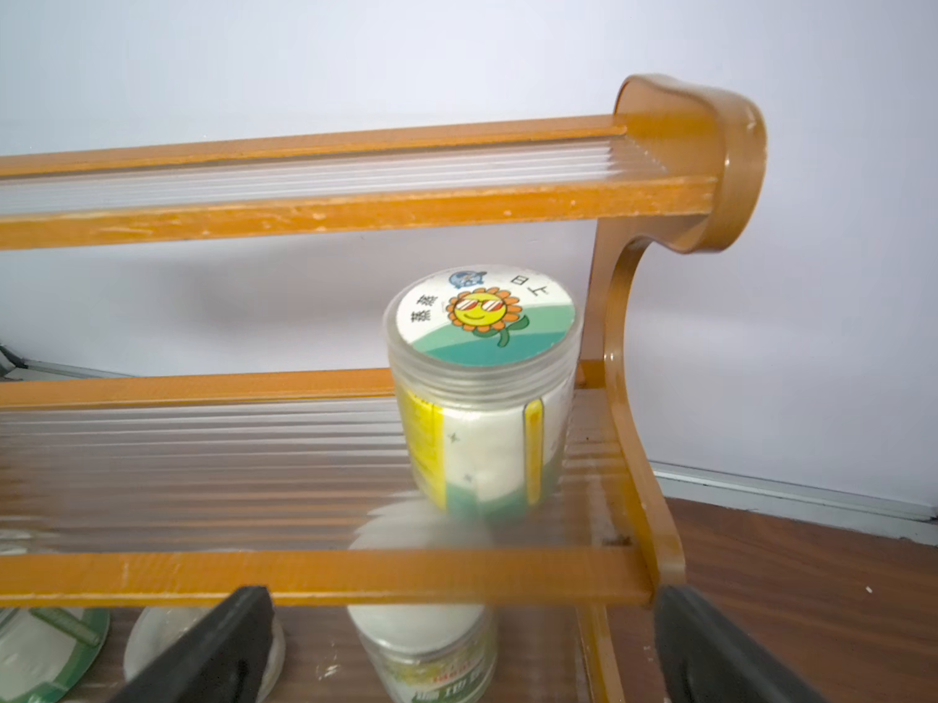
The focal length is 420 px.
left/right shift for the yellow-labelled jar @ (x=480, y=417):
right: 0.6 in
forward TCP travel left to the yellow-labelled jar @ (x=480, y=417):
2.8 in
